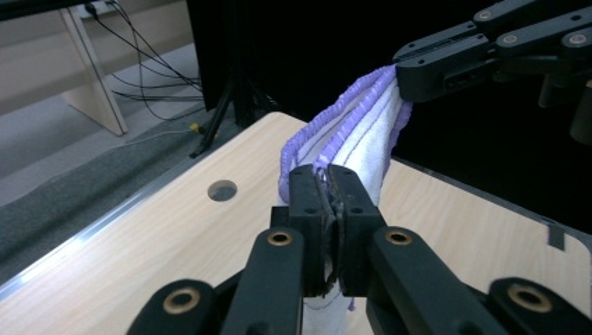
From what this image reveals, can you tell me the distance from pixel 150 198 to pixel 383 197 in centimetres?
38.1

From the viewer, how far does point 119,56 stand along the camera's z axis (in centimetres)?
141.6

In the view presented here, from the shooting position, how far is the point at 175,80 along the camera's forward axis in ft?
6.49

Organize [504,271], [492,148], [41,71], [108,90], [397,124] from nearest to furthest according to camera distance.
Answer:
1. [397,124]
2. [504,271]
3. [492,148]
4. [41,71]
5. [108,90]

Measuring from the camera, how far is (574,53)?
0.381 feet

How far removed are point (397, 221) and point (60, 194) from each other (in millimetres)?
1411

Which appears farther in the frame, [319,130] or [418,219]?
[418,219]

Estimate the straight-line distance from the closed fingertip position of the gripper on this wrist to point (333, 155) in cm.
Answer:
1.7

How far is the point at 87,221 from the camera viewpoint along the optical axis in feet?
3.90

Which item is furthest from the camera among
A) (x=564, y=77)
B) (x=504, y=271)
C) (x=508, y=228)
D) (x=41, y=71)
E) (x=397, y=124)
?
(x=41, y=71)

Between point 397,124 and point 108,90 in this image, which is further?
point 108,90

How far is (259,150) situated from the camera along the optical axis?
58.5 cm

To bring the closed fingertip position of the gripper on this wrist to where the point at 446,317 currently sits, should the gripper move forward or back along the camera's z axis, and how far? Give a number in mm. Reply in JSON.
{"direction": "back", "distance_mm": 68}

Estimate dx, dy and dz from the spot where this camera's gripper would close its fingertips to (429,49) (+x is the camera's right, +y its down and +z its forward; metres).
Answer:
(0.054, -0.063, 0.029)

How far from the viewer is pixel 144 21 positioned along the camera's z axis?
4.675 feet

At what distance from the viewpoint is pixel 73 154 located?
1460mm

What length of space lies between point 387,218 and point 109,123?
1.59 m

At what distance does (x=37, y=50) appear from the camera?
1.16 m

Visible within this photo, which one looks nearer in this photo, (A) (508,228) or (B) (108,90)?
(A) (508,228)

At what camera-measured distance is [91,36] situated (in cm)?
128.4

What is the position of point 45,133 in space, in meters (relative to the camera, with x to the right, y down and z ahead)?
(-1.310, -0.180, 1.570)

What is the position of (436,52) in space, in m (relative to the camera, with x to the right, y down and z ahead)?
(0.065, -0.053, 0.139)

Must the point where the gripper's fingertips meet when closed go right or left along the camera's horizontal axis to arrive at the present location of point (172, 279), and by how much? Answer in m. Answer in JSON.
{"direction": "left", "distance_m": 0.170}

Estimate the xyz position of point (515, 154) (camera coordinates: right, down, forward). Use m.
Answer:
(0.681, -0.042, 0.932)

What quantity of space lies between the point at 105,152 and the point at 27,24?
1.934 feet

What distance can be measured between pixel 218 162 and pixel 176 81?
5.419 feet

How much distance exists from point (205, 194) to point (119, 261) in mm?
154
